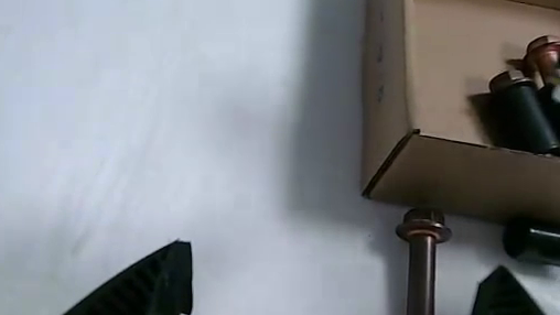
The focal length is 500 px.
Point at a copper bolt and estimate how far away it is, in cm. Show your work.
Pixel: (545, 51)
Opposite edges: (540, 76), (549, 35)
Size in the image = sqrt((549 - 540)**2 + (76 - 35)**2) = 42 px
Real size ~ 2.1 cm
Depth = focal length * real size / size in the image = 500 * 2.1 / 42 = 25.0 cm
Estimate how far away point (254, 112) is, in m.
0.236
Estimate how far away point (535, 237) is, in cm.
19.7
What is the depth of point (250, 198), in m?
0.213
